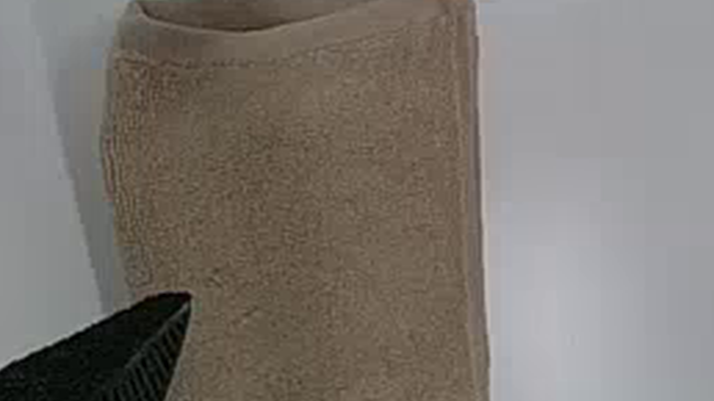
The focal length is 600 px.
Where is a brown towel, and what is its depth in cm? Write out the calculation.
Pixel: (294, 164)
Edge pixels: (120, 239), (476, 226)
Size in the image = sqrt((476 - 120)^2 + (239 - 226)^2) = 356 px
Actual size ≈ 16.6 cm
Depth = focal length * actual size / size in the image = 600 * 16.6 / 356 = 28.0 cm
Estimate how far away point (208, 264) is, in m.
0.254
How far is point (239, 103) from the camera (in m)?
0.251
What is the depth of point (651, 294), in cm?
39.2
